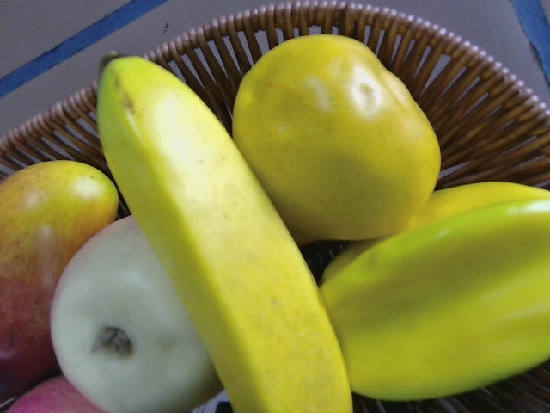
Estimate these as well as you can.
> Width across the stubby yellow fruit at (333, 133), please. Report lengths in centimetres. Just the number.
5.6
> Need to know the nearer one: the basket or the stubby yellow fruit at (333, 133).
stubby yellow fruit
